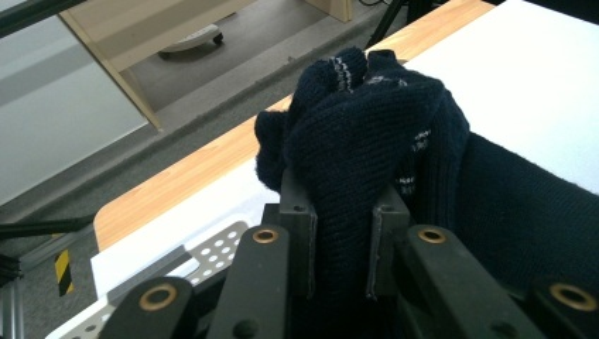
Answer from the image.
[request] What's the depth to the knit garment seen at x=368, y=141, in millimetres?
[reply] It's roughly 86 mm from the lens.
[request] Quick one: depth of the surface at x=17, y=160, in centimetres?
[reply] It's roughly 116.1 cm from the lens.
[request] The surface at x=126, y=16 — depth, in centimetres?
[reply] The surface at x=126, y=16 sits about 112.7 cm away.
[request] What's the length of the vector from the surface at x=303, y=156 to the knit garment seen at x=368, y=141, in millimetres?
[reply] About 19 mm apart.
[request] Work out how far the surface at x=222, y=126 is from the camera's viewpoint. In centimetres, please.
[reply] Somewhere near 138.3 cm.
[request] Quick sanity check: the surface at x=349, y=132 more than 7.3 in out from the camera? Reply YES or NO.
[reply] NO
